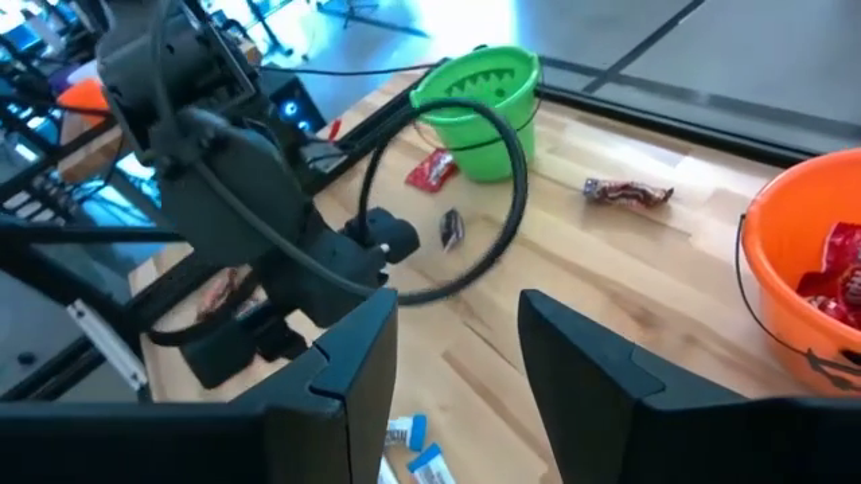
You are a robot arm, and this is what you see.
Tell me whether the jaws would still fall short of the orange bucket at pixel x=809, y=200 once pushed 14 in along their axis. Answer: no
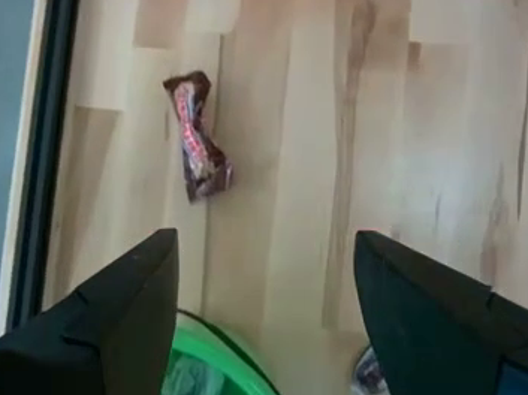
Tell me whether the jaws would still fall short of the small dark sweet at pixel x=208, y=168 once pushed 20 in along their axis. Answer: no
